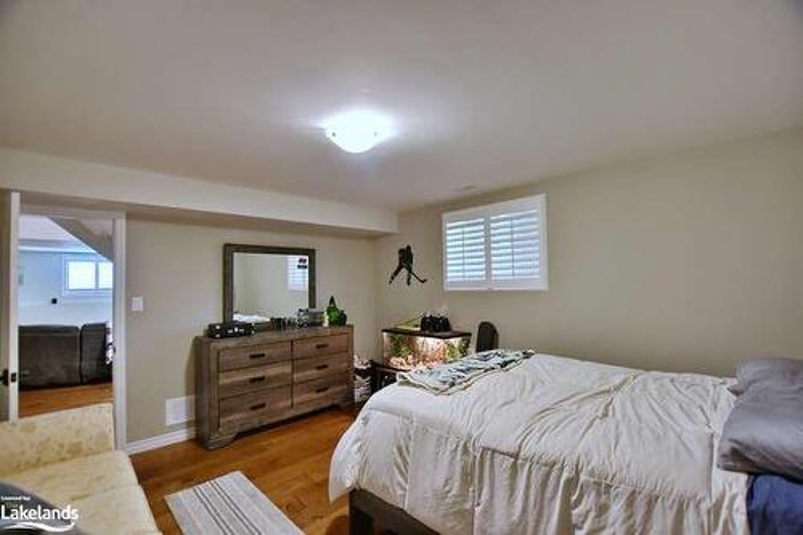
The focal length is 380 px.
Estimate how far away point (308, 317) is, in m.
4.242
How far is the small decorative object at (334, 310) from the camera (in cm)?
432.4
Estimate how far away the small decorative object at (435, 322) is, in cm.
396.1
